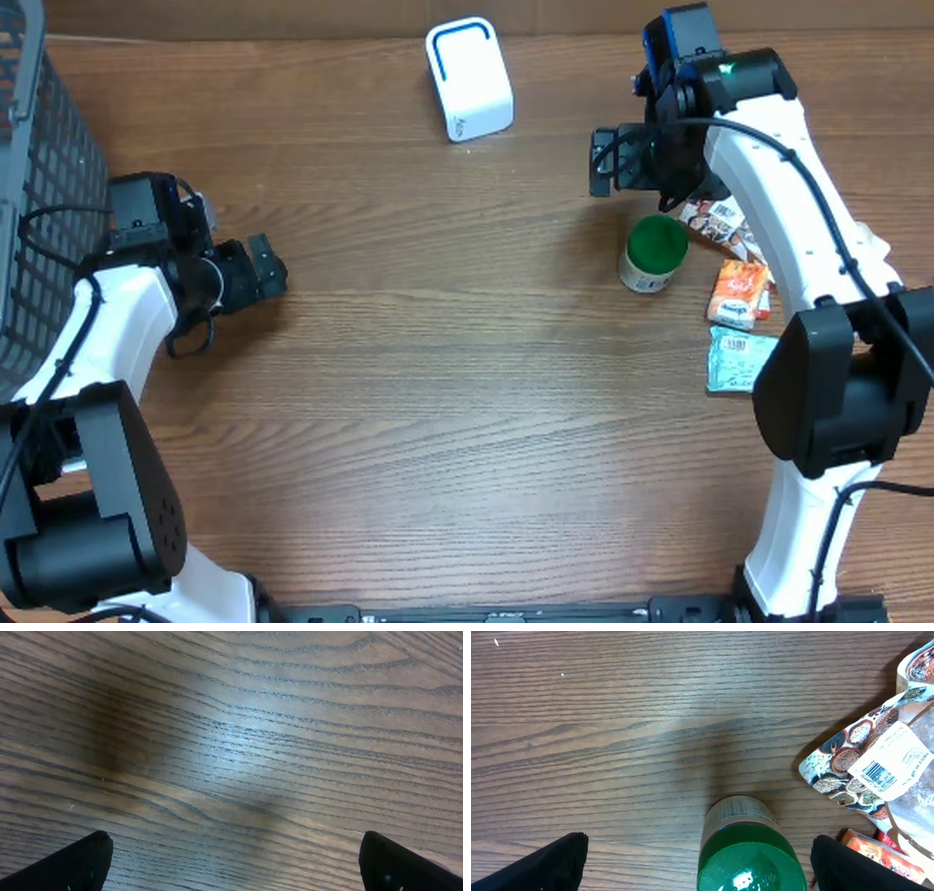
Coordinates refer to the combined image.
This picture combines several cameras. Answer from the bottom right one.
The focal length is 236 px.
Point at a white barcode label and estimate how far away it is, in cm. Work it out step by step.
Position in the image: (889, 766)
Opposite edges: (870, 788), (918, 738)
Apparent size = √((918 − 870)² + (788 − 738)²) = 69 px
Real size ≈ 4.7 cm
Distance = focal length × real size ÷ apparent size = 236 × 4.7 ÷ 69 = 16.1 cm
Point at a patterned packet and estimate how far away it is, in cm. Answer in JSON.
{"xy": [865, 757], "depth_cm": 16.6}
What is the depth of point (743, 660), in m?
0.194
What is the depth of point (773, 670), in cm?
19.4
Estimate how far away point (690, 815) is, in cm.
22.3
